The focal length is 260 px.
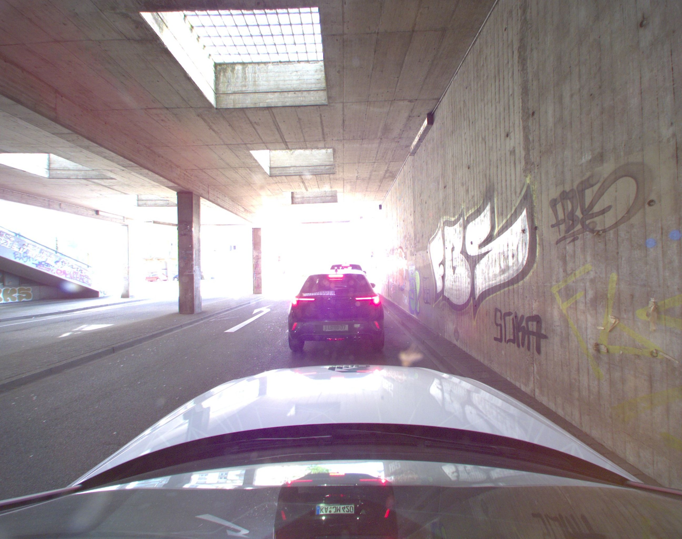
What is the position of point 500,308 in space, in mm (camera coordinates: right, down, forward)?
(2031, 529, 3362)

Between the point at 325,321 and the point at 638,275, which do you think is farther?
the point at 325,321

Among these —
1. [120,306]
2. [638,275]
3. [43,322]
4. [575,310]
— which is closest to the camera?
[638,275]

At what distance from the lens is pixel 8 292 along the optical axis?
12774 millimetres

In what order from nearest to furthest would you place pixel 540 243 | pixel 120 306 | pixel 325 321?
pixel 540 243 < pixel 325 321 < pixel 120 306

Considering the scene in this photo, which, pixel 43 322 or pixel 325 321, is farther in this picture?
pixel 43 322

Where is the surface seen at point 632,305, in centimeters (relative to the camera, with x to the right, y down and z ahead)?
(206, 26, 183)

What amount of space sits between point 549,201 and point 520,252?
640mm

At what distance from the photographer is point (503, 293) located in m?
3.30

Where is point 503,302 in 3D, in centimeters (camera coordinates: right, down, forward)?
(204, 44, 330)

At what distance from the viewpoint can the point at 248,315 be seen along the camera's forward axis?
8.63m

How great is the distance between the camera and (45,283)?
1405 cm

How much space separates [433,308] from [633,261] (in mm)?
4178

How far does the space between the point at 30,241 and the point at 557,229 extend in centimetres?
2220

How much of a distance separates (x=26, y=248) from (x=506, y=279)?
19.3 metres

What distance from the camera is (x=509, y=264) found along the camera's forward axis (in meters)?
3.18

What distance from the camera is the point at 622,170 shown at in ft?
6.13

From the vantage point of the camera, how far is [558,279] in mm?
2454

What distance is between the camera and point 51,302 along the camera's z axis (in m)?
13.4

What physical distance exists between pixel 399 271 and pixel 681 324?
8021 millimetres

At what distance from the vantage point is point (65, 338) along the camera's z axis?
604 cm

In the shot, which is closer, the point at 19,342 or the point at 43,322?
the point at 19,342

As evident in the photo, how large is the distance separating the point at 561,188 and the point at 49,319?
47.4 feet
